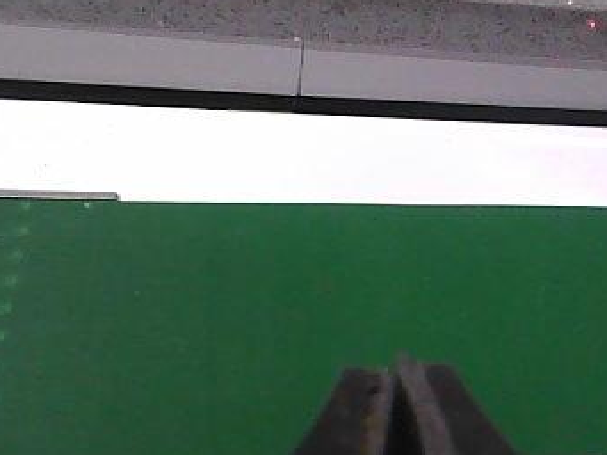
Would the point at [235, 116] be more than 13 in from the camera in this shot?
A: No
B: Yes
B
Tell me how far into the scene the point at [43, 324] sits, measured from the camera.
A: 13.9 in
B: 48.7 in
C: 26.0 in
A
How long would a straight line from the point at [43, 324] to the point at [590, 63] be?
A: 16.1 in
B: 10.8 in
A
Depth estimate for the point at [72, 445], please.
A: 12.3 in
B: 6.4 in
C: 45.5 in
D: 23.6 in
A
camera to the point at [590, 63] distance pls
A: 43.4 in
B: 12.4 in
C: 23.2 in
C
